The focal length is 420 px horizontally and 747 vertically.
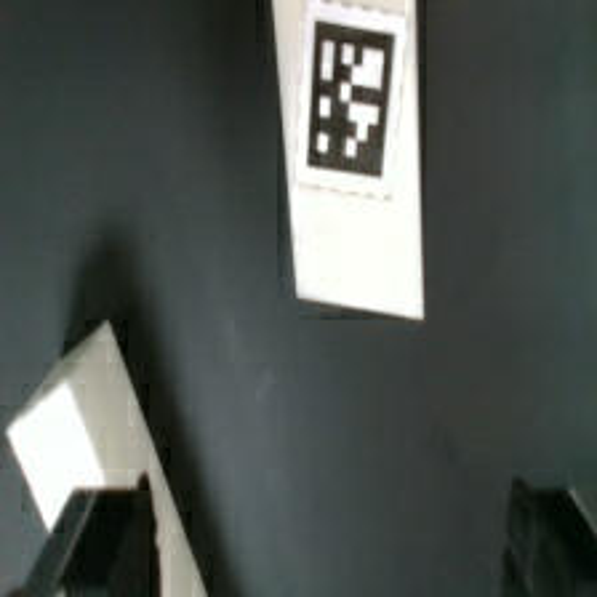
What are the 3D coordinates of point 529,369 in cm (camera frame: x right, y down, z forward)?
(8.6, 1.6, 16.0)

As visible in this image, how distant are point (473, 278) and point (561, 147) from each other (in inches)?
1.51

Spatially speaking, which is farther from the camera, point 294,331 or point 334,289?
point 294,331

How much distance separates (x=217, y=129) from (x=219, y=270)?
1.09 inches

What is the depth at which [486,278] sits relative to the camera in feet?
0.504

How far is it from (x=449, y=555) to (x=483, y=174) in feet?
0.284

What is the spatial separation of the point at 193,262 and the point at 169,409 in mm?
33

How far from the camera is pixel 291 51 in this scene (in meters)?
0.105

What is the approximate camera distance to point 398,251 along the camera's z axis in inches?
4.52

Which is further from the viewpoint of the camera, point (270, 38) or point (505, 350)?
point (505, 350)

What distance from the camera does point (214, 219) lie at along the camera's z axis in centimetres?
14.7

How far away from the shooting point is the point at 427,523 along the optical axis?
0.169 metres

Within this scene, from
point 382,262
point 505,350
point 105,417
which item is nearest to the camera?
point 382,262

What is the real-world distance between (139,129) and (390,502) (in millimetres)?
121

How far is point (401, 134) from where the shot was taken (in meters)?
0.110

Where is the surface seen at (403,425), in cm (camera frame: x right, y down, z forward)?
(3.9, 2.8, 16.2)

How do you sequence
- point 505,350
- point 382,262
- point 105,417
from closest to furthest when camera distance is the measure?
point 382,262
point 105,417
point 505,350

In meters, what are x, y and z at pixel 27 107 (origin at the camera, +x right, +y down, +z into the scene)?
(-0.090, -0.034, 0.138)

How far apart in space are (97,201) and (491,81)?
0.444ft

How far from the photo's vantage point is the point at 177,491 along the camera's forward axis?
0.162m

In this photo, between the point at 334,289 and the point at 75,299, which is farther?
the point at 75,299

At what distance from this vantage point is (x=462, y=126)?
0.145m

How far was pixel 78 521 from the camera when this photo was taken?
7.4 centimetres
